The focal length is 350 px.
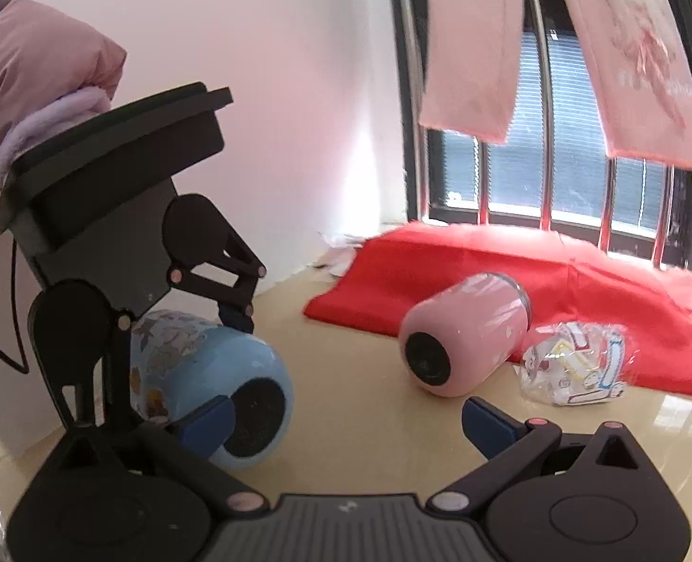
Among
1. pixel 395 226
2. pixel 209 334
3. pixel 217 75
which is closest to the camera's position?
pixel 209 334

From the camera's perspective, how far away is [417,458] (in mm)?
216

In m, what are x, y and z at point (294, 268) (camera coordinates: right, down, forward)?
(-0.088, -0.022, 0.603)

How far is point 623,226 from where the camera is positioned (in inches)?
22.87

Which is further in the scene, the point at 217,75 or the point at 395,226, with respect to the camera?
the point at 395,226

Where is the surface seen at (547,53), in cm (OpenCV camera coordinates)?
(38.1, -45.3, 48.6)

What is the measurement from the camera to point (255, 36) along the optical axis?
429 mm

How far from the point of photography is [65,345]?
0.110 meters

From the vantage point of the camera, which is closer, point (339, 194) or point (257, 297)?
point (257, 297)

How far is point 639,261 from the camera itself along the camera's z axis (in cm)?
54.2

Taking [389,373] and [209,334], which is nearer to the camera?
[209,334]

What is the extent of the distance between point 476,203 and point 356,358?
585mm

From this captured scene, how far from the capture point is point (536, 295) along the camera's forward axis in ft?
1.301

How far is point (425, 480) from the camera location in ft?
0.648

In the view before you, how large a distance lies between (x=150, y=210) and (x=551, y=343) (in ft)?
0.914

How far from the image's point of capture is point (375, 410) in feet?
0.878

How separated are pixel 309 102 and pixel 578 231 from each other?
0.589 m

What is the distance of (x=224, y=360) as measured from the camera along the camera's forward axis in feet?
0.546

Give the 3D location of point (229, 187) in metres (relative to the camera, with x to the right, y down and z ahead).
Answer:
(-0.159, -0.131, 0.450)

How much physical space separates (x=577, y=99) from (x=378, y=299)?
585mm

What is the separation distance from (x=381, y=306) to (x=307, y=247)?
253 millimetres

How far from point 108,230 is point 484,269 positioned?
17.01 inches

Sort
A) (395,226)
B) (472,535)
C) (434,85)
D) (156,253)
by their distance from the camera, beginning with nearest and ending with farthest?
(472,535) → (156,253) → (434,85) → (395,226)
